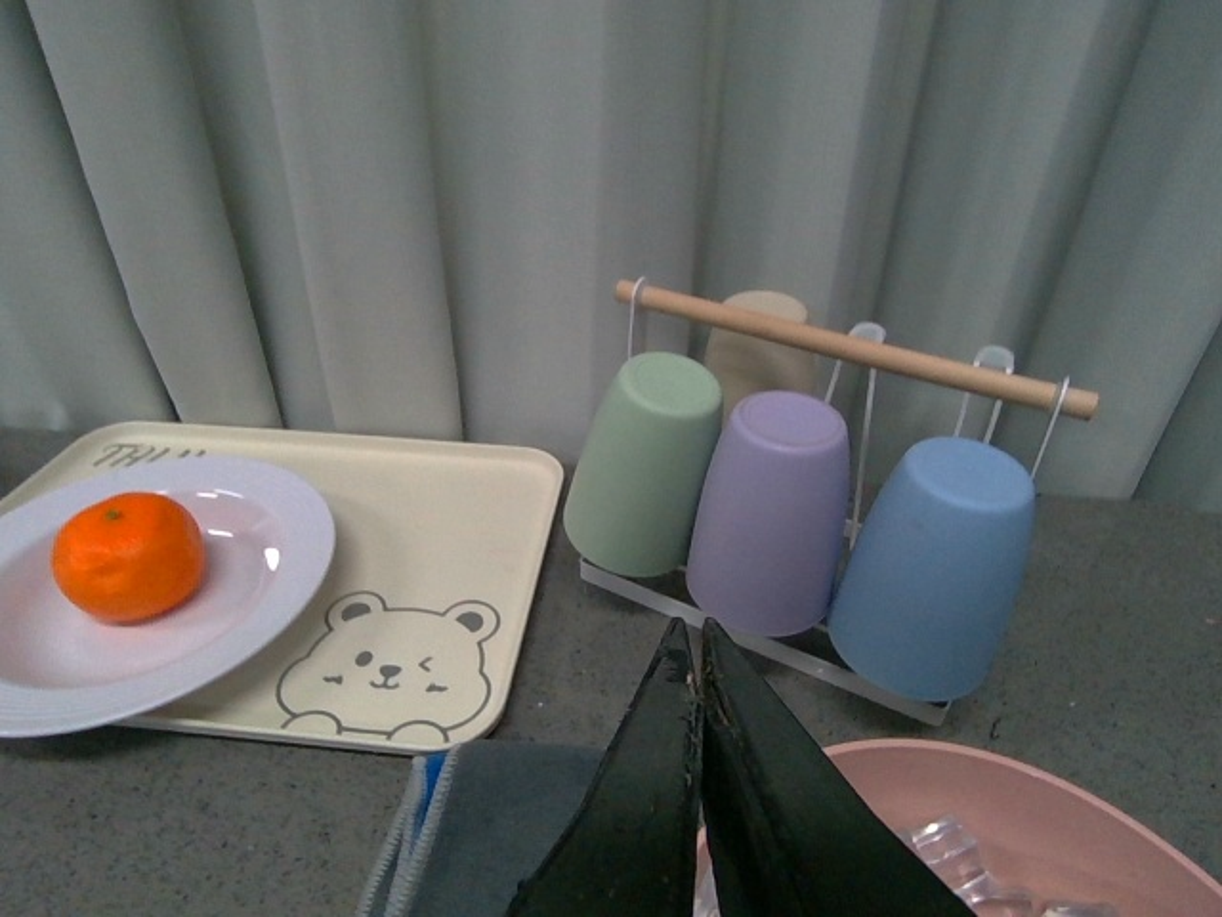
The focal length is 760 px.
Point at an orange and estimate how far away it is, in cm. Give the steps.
Location: (128, 558)
Edges: (101, 503), (156, 614)
Apparent span = √((156 - 101)² + (614 - 503)²) = 124 px
Real span ≈ 7.2 cm
Depth = focal length · real span / apparent span = 760 · 7.2 / 124 = 44.1 cm
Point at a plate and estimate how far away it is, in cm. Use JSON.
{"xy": [73, 669], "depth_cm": 41.8}
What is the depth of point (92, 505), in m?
0.446
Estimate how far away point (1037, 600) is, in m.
0.491
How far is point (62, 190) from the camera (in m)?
0.499
